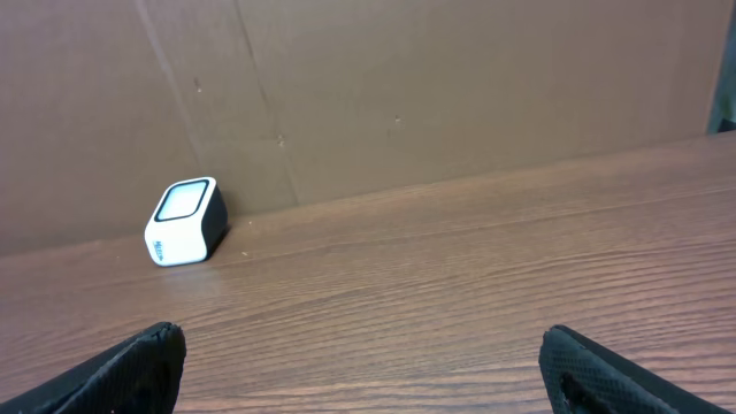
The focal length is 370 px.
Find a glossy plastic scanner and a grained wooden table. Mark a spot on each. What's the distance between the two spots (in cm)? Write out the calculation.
Glossy plastic scanner: pixel (184, 222), depth ≈ 52.7 cm
Grained wooden table: pixel (460, 288), depth ≈ 38.0 cm
Difference across the image ≈ 35.8 cm
Depth difference = 52.7 - 38.0 = 14.7 cm
Total distance = √(difference across the image² + depth difference²) = √(35.8² + 14.7²) = 38.7 cm
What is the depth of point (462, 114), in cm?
57.8
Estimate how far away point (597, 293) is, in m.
0.335
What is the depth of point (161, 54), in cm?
55.8
